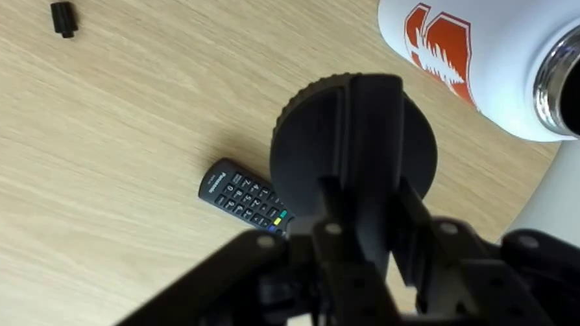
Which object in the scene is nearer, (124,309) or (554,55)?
(554,55)

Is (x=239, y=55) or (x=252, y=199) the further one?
(x=252, y=199)

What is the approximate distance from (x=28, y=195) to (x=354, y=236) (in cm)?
43.2

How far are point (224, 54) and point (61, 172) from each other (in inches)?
7.72

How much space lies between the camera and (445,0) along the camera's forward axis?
12.74 inches

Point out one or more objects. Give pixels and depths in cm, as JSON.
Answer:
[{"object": "lid", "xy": [304, 150], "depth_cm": 18.1}, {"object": "flask", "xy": [505, 38], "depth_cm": 25.6}]

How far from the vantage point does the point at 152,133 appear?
45.0cm

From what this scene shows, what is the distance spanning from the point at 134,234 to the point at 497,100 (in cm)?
37.8

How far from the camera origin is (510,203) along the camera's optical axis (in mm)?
559

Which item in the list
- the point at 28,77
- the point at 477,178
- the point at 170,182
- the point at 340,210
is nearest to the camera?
the point at 340,210

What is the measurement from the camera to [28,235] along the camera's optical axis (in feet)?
1.571

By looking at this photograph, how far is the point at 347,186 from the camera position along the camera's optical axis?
15.5cm

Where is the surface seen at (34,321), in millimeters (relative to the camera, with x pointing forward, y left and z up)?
(528, 287, -179)

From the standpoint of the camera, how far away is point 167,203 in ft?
1.601

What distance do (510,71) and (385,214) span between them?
14.9cm

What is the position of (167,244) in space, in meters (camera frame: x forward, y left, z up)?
(0.510, 0.133, -0.087)

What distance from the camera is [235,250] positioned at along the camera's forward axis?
11.6 centimetres

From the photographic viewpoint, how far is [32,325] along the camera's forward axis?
0.530 meters
